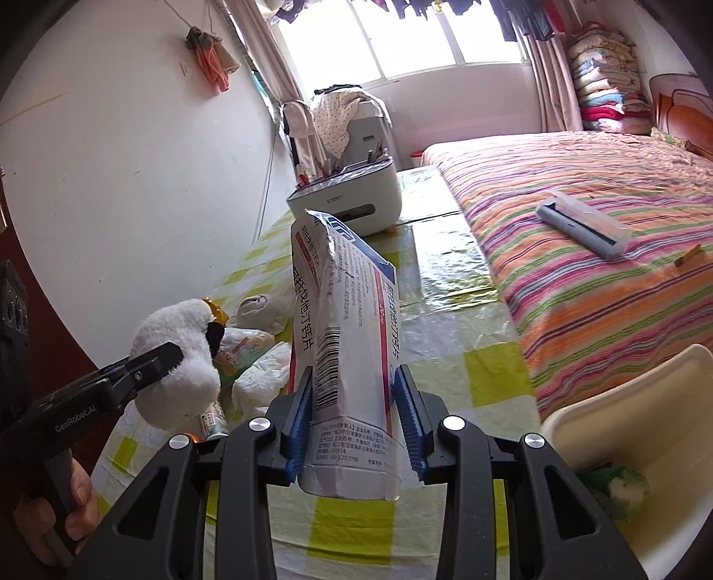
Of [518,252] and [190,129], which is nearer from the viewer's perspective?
[518,252]

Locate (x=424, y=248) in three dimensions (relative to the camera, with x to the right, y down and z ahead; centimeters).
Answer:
(10.0, -8.0, 39.0)

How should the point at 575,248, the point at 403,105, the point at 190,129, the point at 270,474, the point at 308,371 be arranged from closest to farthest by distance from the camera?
the point at 270,474
the point at 308,371
the point at 575,248
the point at 190,129
the point at 403,105

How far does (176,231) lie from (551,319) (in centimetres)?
93.9

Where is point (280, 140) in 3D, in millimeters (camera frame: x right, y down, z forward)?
(-462, -989, 1411)

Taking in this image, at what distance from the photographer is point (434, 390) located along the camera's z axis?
0.202m

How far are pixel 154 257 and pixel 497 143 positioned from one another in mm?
1298

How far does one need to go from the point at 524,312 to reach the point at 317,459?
25.3cm

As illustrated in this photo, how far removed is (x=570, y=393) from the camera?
20.6 cm

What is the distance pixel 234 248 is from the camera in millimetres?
976

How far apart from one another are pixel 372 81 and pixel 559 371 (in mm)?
2703

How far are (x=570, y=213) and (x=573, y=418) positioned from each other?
28.0 cm

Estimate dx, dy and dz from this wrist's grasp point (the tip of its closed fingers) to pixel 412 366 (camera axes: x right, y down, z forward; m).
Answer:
(0.048, 0.018, 0.101)

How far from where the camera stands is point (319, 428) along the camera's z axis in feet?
0.307

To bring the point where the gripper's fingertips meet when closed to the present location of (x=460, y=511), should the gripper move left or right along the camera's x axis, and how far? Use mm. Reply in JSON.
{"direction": "right", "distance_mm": 22}

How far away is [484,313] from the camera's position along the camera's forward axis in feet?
0.811

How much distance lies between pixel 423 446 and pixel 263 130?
1.628 meters

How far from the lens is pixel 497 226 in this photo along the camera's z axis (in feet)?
1.249

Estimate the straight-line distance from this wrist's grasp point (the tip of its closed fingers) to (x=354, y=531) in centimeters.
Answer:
10.9

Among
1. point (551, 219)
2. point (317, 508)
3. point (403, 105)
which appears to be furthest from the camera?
point (403, 105)

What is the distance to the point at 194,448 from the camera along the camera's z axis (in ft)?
0.211

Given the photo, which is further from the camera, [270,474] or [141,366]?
[141,366]

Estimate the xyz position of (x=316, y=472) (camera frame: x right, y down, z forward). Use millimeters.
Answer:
(-14, 60, 84)

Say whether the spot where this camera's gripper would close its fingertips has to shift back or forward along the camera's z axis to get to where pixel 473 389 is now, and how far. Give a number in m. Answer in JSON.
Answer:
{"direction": "forward", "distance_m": 0.060}

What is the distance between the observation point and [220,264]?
0.893 metres

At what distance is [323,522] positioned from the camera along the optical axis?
14.1cm

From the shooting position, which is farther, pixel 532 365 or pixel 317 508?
pixel 532 365
